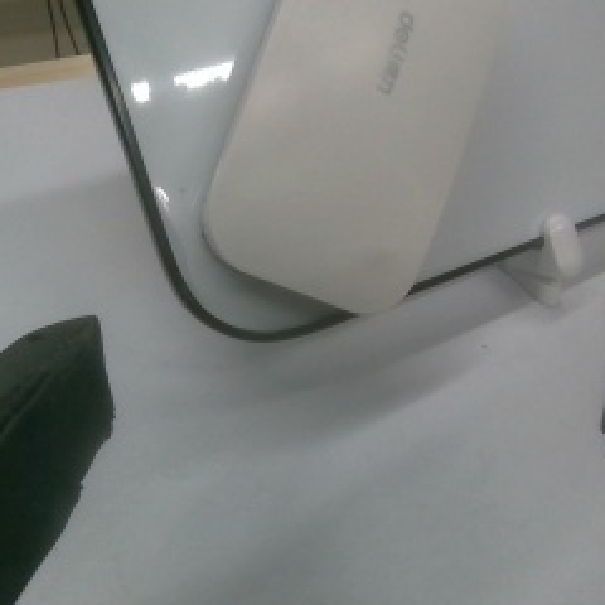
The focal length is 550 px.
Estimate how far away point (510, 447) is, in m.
0.17
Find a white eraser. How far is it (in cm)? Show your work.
Pixel: (331, 187)
Endpoints: (247, 91), (458, 168)
Apparent size = sqrt((458 - 247)^2 + (168 - 91)^2) = 225 px
Real size ≈ 6.1 cm
Depth = focal length * real size / apparent size = 550 * 6.1 / 225 = 14.9 cm
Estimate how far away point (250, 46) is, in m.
0.15
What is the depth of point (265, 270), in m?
0.15
